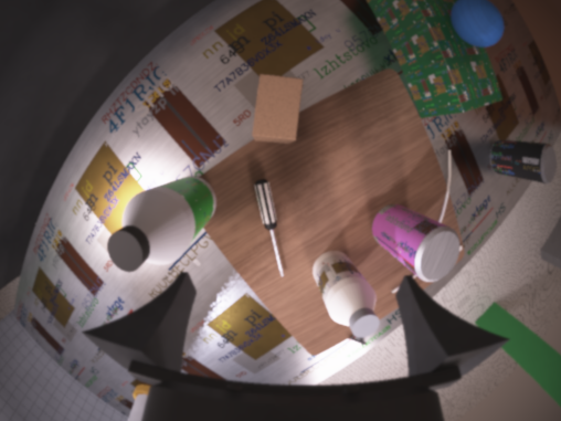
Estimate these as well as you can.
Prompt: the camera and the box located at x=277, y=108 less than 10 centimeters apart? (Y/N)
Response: N

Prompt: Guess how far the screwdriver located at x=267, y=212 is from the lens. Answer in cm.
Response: approx. 30.4 centimeters

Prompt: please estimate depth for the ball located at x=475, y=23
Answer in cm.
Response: approx. 14.5 centimeters

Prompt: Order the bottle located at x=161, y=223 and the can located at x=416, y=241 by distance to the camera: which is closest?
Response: the bottle

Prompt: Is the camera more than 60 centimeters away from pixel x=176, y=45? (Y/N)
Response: N

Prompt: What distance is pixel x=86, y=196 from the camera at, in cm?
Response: approx. 29.6 centimeters

